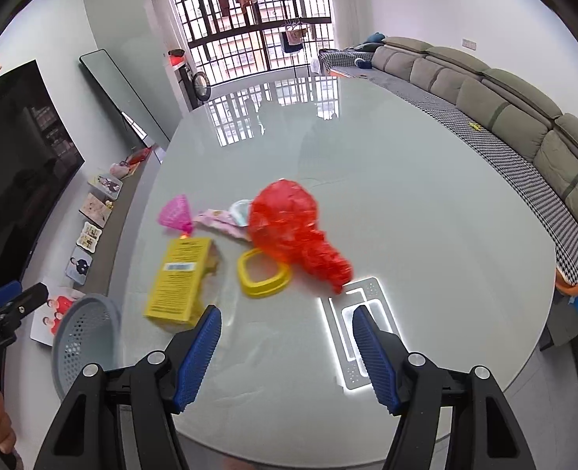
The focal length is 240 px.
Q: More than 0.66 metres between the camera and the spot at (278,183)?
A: No
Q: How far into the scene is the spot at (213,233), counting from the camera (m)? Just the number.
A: 0.394
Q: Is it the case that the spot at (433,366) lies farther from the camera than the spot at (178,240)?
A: No
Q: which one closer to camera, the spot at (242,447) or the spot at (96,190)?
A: spot at (242,447)
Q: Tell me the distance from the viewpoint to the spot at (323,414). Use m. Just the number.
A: 0.203
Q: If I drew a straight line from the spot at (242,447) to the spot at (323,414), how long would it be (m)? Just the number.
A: 0.101
